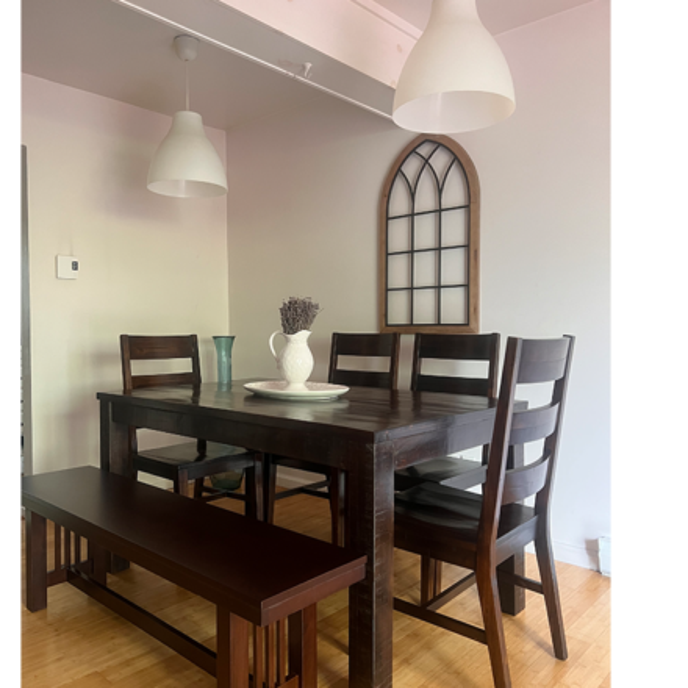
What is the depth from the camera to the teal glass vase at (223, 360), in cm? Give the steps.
Edges: (223, 335), (225, 384)
Actual size across the view ≈ 24.2 cm
Apparent size = sqrt((225 - 223)^2 + (384 - 335)^2) = 49 px
Focal length ≈ 640 px
Distance = focal length * actual size / apparent size = 640 * 24.2 / 49 = 316.1 cm
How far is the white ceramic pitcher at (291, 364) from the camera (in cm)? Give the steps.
Edges: (299, 330), (299, 391)
Actual size across the view ≈ 22.2 cm
Apparent size = 391 - 330 = 61 px
Distance = focal length * actual size / apparent size = 640 * 22.2 / 61 = 232.9 cm
